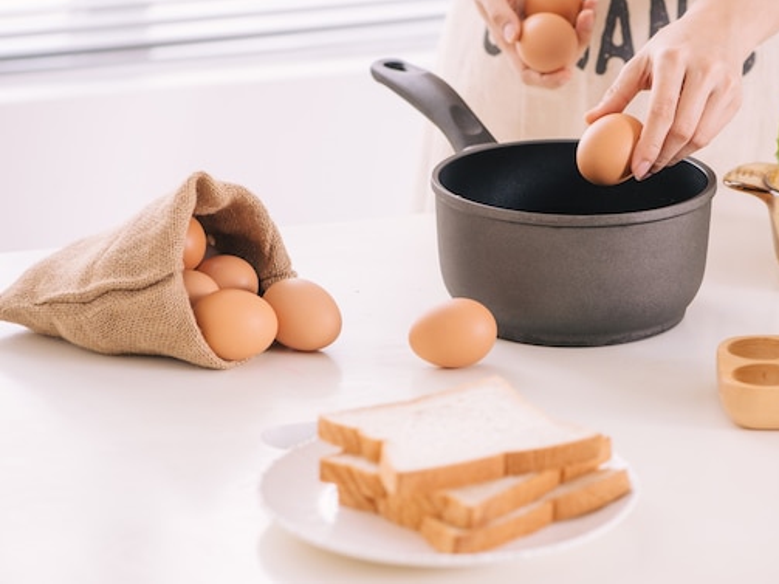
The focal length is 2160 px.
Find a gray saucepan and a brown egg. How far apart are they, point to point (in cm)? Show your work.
Gray saucepan: at (556, 230), depth ≈ 140.3 cm
Brown egg: at (454, 333), depth ≈ 140.2 cm
Difference across the image ≈ 9.5 cm
Depth difference = 140.3 − 140.2 = 0.1 cm
Distance = √(difference across the image² + depth difference²) = √(9.5² + 0.1²) = 9.5 cm
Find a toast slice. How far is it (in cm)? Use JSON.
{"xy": [457, 439], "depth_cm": 121.2}
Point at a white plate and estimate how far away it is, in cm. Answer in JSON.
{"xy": [397, 541], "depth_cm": 116.2}
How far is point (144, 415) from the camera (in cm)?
136.4
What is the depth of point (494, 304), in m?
1.45
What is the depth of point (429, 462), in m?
1.17
